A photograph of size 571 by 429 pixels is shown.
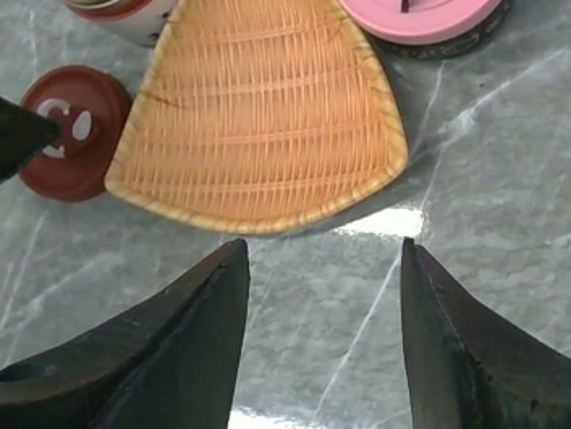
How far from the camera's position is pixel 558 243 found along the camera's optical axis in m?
0.400

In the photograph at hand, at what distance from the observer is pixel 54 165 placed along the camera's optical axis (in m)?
0.544

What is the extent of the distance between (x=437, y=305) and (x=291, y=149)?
375mm

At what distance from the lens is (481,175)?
0.424 meters

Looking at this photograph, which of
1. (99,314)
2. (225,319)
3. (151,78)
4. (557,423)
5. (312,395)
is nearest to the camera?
(557,423)

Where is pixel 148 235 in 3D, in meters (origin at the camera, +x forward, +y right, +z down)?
(0.522, -0.109, 0.016)

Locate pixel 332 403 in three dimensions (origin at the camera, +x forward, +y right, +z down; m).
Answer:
(0.449, 0.033, 0.131)

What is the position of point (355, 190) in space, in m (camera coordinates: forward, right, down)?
(0.423, 0.047, -0.016)

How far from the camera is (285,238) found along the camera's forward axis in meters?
0.475

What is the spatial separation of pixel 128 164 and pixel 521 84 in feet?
0.960

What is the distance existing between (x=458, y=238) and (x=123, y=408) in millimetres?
378

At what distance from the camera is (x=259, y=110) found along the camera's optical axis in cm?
48.7

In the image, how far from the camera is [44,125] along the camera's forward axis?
476 millimetres

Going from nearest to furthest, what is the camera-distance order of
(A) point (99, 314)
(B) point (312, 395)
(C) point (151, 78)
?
1. (B) point (312, 395)
2. (C) point (151, 78)
3. (A) point (99, 314)

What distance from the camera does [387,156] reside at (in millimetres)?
414

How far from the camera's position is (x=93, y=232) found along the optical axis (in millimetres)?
542

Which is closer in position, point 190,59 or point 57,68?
point 190,59

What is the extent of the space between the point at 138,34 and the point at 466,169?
0.276m

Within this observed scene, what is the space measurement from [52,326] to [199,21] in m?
0.277

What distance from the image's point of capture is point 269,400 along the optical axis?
0.467m

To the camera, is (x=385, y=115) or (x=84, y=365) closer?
(x=84, y=365)

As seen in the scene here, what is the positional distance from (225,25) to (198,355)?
0.418 meters

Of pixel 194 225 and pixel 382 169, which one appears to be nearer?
pixel 382 169
